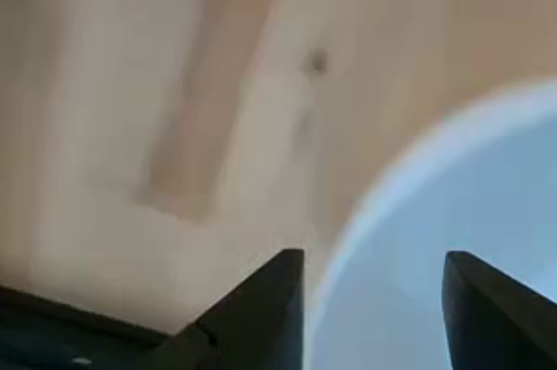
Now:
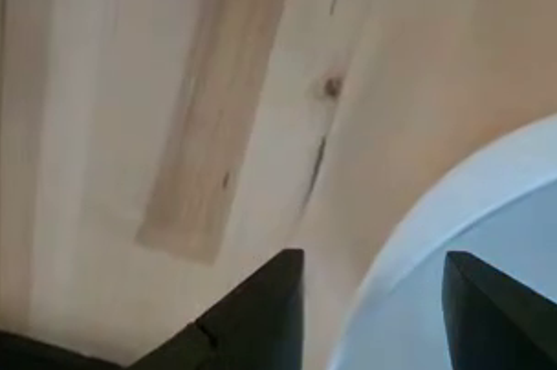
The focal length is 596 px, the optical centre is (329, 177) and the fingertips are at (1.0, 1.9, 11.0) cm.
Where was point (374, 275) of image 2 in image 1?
[353, 232]
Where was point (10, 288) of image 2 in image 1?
[12, 247]
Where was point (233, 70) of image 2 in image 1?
[230, 48]
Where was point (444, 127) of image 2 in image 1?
[414, 99]
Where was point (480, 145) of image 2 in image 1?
[446, 114]
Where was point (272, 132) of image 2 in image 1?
[264, 103]
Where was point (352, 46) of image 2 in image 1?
[334, 30]
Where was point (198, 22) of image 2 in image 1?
[200, 6]
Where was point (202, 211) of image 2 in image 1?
[197, 175]
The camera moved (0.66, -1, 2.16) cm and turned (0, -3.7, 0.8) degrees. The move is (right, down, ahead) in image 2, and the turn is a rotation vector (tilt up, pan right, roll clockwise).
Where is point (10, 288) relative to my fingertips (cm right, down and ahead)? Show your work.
In image 1: (12, 247)
Lens distortion: small
Without the rotation = (12, 247) rotated by (0, 3.7, -0.8) degrees = (61, 249)
Shift in x = 61 - 10 = 51 px
Pixels from centre = 61 - 329 = -268 px
Depth = (focal length * move right - pixels from centre * move ahead) / shift = (596 * 0.66 - (-268) * 2.16) / 51 = (393.36 - (-578.88)) / 51 = 972.24 / 51 = 19.1 cm
Right of the camera = (x - centre x) * depth / focal length = (10 - 329) * 19.1 / 596 = -10.2 cm
Down from the camera = (y - centre y) * depth / focal length = (288 - 177) * 19.1 / 596 = 3.6 cm
Offset = (right, down, depth) - fingertips = (-10.2, 3.6, 19.1) - (1.0, 1.9, 11.0) = (-11.2, 1.7, 8.1) cm
Between the fingers? no
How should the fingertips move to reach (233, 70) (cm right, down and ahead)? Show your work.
In image 1: (230, 48)
Lens distortion: small
Without the rotation = (230, 48) rotated by (0, 3.7, -0.8) degrees = (267, 50)
Shift in x = 267 - 233 = 34 px
Pixels from centre = 267 - 329 = -62 px
Depth = (focal length * move right - pixels from centre * move ahead) / shift = (596 * 0.66 - (-62) * 2.16) / 34 = (393.36 - (-133.92)) / 34 = 527.28 / 34 = 15.5 cm
Right of the camera = (x - centre x) * depth / focal length = (233 - 329) * 15.5 / 596 = -2.5 cm
Down from the camera = (y - centre y) * depth / focal length = (70 - 177) * 15.5 / 596 = -2.8 cm
Offset = (right, down, depth) - fingertips = (-2.5, -2.8, 15.5) - (1.0, 1.9, 11.0) = (-3.5, -4.7, 4.5) cm
Between the fingers? no
